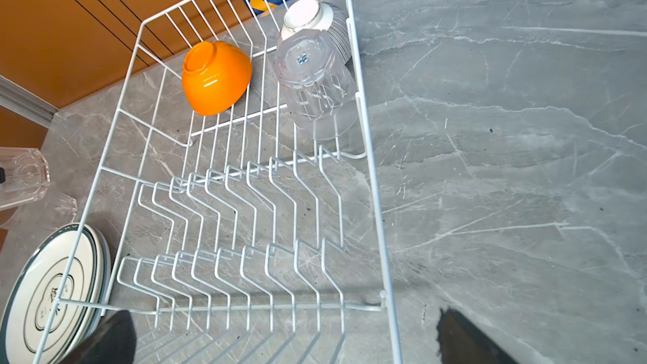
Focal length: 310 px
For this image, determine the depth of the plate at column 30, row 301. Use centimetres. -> About 46.0 cm.
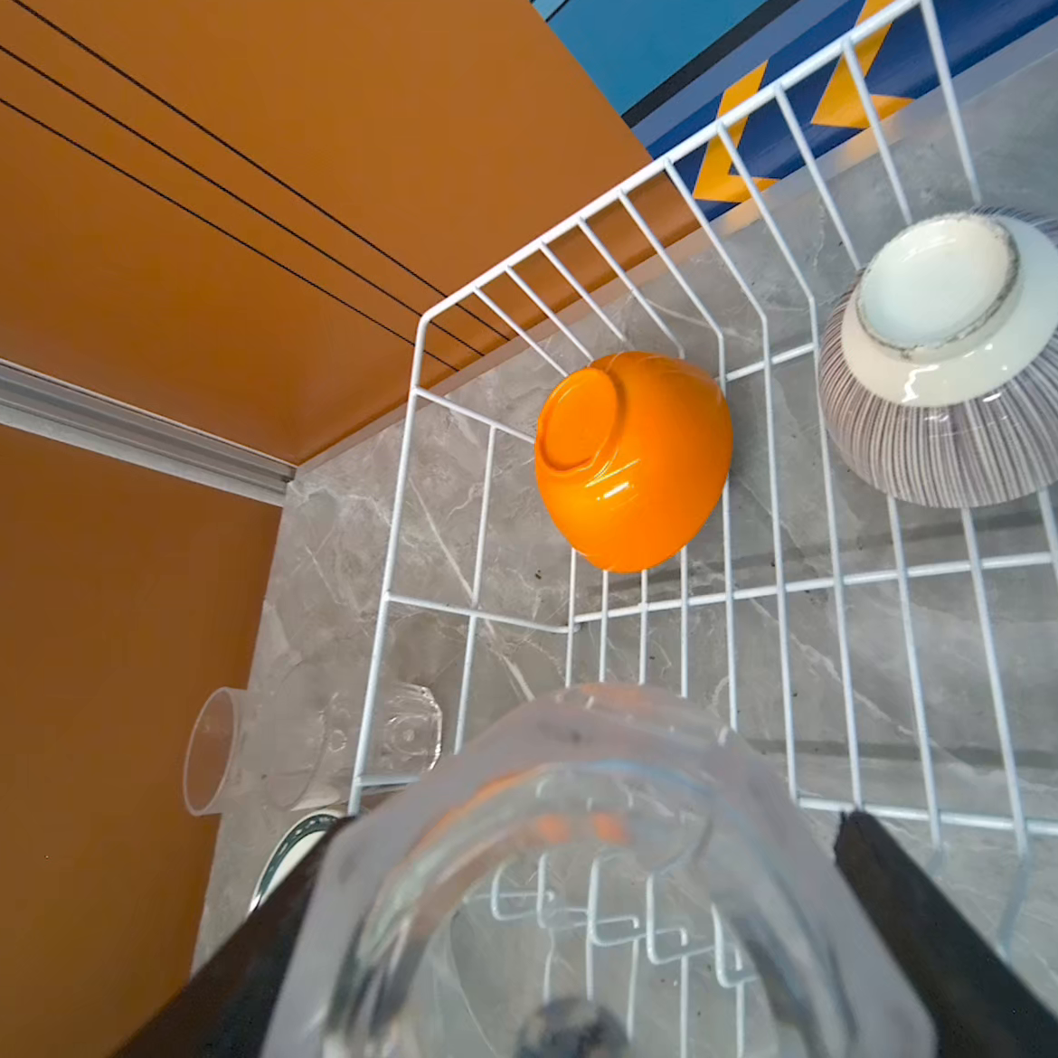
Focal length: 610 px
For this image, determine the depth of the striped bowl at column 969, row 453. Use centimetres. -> About 21.0 cm.
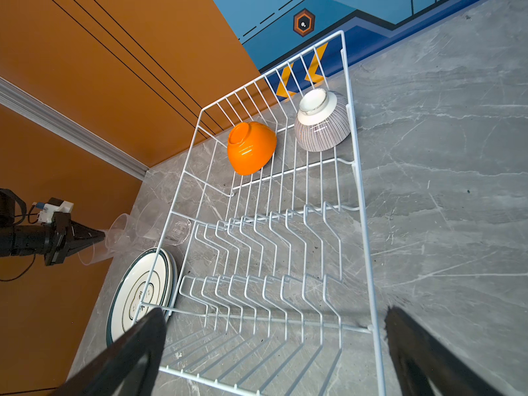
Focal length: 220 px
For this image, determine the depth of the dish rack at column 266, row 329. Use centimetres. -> About 32.9 cm.
